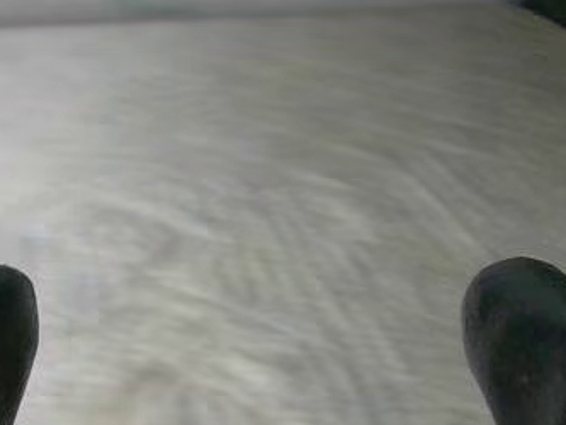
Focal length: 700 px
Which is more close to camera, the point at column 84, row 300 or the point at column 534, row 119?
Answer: The point at column 84, row 300
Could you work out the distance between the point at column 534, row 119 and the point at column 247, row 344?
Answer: 62.7 cm
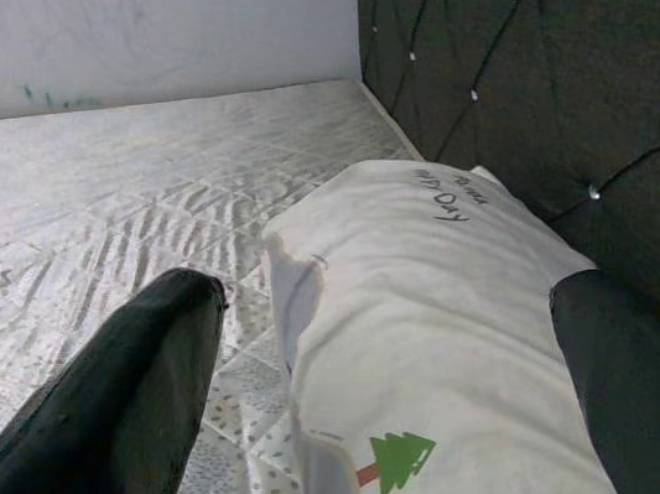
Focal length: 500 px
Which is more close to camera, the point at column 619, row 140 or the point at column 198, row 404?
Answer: The point at column 198, row 404
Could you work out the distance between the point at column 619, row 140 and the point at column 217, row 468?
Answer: 47.5 cm
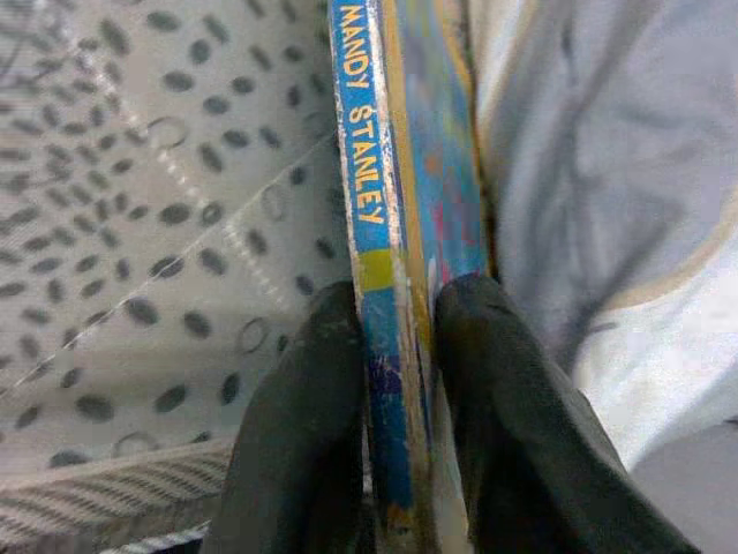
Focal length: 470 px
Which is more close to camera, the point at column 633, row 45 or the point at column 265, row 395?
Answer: The point at column 265, row 395
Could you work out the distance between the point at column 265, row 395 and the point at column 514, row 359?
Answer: 3.5 cm
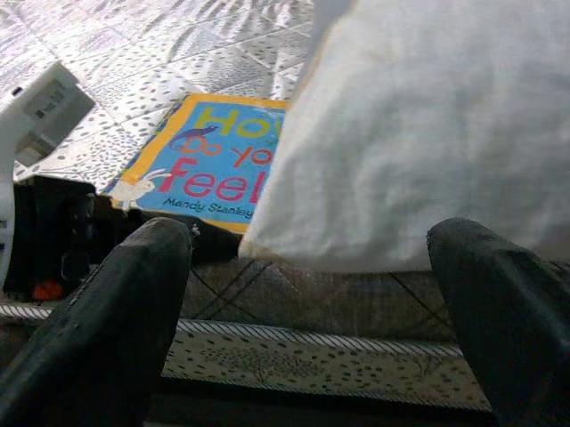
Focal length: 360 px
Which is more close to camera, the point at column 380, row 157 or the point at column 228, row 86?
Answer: The point at column 380, row 157
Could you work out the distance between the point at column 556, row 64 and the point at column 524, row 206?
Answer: 6.2 cm
